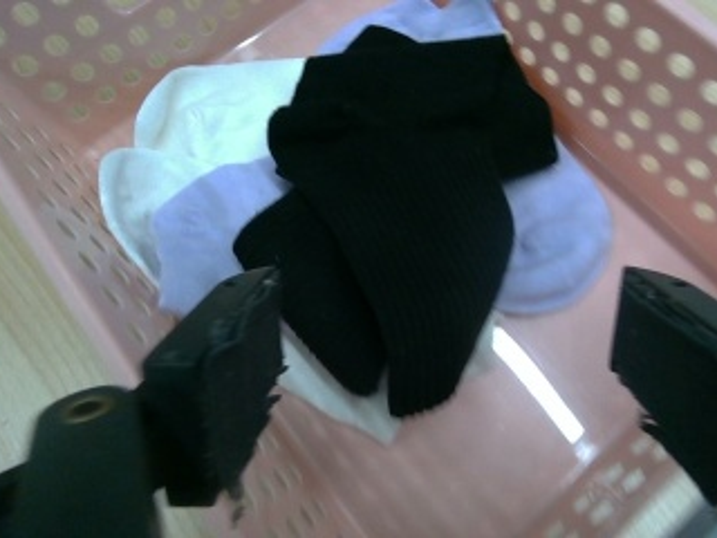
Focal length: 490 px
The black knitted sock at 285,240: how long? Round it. 3 in
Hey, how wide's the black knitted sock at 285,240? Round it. 1 in
